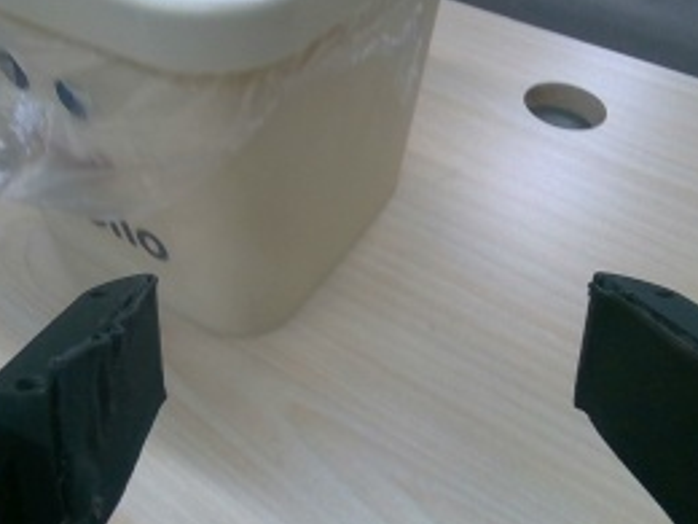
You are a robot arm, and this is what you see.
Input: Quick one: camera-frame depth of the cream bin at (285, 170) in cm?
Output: 18.7 cm
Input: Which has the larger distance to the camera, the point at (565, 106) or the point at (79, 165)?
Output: the point at (565, 106)
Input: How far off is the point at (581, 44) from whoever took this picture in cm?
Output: 42.5 cm
